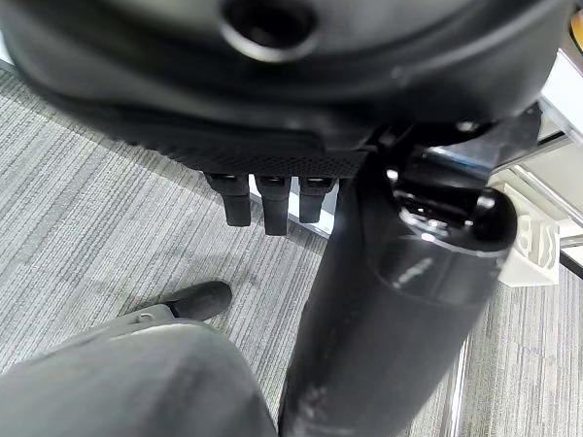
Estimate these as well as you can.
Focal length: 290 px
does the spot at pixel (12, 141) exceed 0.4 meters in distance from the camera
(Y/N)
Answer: Y
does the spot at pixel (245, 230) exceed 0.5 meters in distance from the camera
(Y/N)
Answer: Y
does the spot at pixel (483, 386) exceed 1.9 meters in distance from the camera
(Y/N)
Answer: N
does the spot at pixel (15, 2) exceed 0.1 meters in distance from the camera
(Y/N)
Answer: N
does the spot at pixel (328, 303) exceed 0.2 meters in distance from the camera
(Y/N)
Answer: N
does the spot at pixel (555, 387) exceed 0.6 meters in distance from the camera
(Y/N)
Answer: Y
